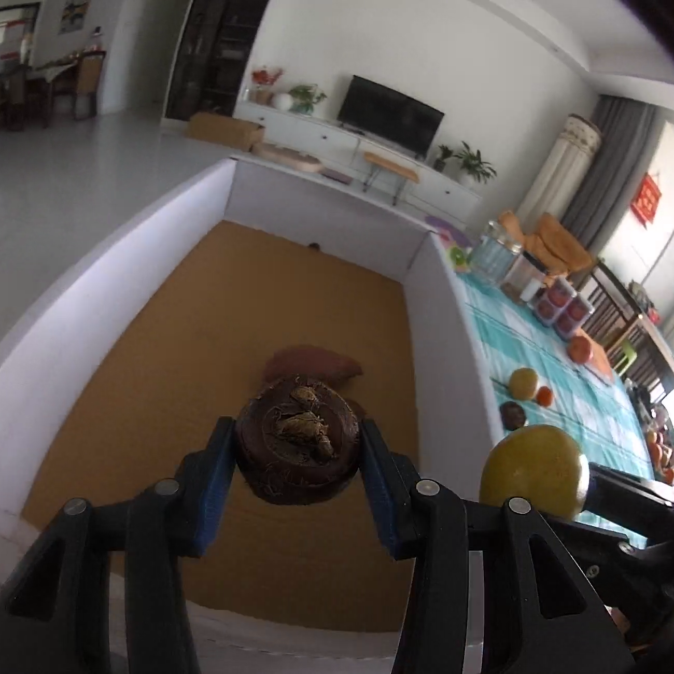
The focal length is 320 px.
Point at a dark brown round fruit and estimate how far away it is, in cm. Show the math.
Position in the image: (297, 434)
Edge pixels: (238, 442), (358, 438)
Size in pixels = √((358 - 238)² + (442 - 438)²) = 120 px
Actual size ≈ 4.1 cm
Depth = focal length · actual size / size in pixels = 320 · 4.1 / 120 = 10.9 cm
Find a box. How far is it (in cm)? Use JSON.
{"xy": [230, 132], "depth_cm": 221.3}
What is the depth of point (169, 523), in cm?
6.6
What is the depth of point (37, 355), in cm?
13.9
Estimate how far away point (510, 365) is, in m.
0.430
